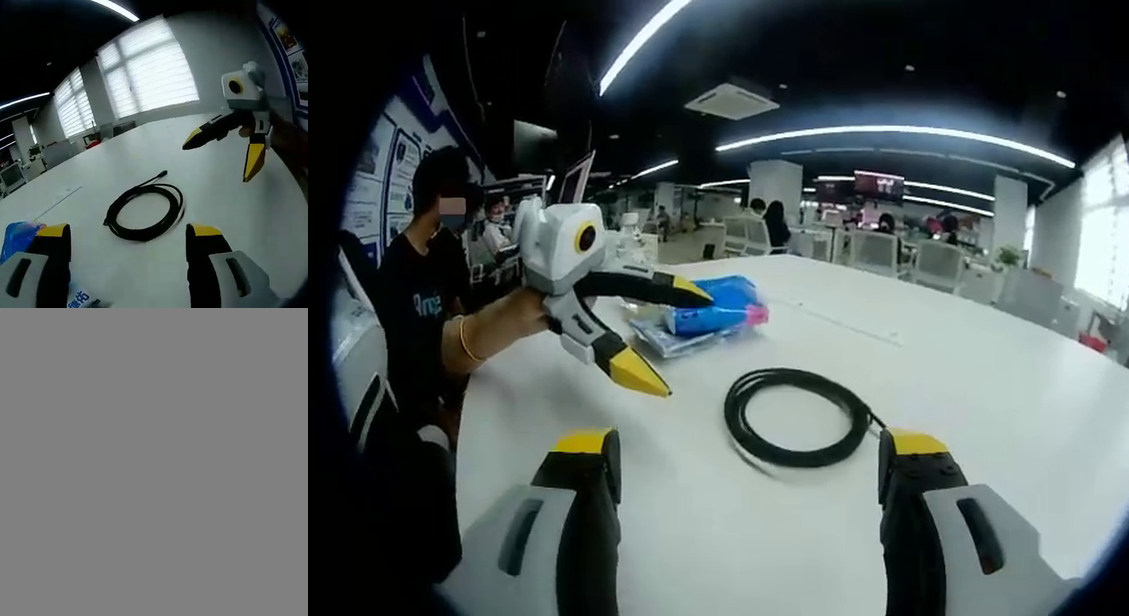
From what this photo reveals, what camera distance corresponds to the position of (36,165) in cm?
206.6

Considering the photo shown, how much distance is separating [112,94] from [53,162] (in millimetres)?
1803

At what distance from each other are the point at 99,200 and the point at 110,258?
6.66 inches

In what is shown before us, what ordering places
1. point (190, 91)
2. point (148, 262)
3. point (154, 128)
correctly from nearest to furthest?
point (148, 262), point (154, 128), point (190, 91)

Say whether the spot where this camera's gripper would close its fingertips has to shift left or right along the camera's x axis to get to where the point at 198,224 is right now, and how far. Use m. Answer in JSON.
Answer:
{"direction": "right", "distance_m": 0.090}

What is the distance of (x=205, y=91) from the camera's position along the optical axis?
1.804 meters

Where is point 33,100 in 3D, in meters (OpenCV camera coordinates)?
(-4.215, -2.084, 3.207)

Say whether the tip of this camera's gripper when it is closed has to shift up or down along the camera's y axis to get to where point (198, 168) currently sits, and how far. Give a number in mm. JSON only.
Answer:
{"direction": "up", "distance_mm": 24}

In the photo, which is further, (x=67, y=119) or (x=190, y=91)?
(x=67, y=119)

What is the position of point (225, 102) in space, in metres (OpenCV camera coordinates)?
(1.085, -0.763, 1.714)

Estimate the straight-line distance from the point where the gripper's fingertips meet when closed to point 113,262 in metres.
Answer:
0.083

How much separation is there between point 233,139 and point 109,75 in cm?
281.9

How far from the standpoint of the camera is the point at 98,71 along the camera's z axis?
2472 millimetres

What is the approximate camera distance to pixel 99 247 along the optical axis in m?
0.152

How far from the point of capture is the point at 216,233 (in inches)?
3.18

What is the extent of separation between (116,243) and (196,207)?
13.6cm

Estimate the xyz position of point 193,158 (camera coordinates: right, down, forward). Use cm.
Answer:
(11.6, 1.3, 38.7)

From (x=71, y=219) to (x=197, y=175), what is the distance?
11.53 inches

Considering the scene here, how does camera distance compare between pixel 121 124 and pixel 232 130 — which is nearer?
pixel 232 130

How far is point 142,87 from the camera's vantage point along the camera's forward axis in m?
2.250

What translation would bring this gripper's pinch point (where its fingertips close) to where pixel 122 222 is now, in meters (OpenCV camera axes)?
(-0.026, 0.055, 0.083)

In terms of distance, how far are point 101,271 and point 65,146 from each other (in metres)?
2.300

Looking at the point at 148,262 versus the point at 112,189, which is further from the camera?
the point at 112,189

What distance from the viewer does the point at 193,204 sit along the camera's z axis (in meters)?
0.210

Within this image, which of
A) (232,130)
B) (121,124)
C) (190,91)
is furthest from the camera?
(121,124)

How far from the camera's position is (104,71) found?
2.427m

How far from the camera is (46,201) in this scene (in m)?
0.314
